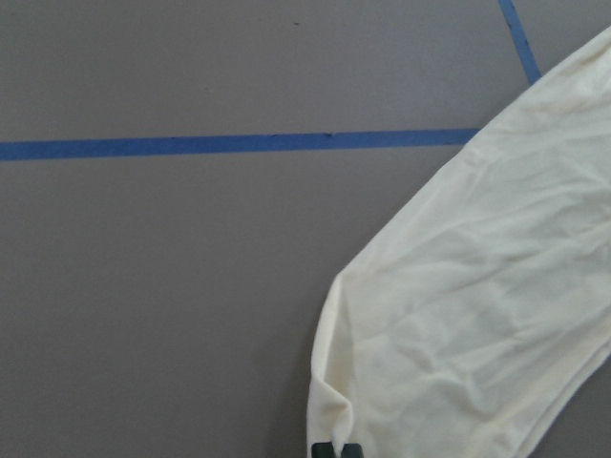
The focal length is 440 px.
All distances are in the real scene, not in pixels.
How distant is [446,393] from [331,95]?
0.526ft

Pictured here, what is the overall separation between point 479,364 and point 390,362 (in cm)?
4.1

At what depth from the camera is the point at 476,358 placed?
0.651ft

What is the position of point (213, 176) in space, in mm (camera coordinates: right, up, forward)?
(-45, 27, 215)

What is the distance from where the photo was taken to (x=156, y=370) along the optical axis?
0.180 m

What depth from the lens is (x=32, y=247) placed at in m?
0.190

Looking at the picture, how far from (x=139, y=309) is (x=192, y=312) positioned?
0.071 feet

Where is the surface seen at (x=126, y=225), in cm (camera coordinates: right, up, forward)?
(-8.1, 0.3, 20.0)

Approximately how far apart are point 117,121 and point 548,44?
0.265 meters

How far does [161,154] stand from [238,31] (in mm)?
88

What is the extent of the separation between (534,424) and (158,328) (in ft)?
0.546

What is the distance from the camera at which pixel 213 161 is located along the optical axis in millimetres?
218

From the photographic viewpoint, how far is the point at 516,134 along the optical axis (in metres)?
0.248

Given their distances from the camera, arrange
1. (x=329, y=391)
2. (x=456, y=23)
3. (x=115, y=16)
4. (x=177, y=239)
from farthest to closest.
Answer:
(x=456, y=23) → (x=115, y=16) → (x=177, y=239) → (x=329, y=391)

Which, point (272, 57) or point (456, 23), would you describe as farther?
point (456, 23)

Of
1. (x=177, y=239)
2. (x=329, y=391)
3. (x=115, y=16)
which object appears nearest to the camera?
(x=329, y=391)

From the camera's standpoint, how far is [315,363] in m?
0.183

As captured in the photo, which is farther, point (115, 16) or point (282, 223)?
point (115, 16)

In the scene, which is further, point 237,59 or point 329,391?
point 237,59

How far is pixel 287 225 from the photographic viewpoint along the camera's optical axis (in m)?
0.211

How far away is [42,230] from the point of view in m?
0.194

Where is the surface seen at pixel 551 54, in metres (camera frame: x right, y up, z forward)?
(0.156, 0.112, 0.281)

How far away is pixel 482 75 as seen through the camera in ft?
0.870
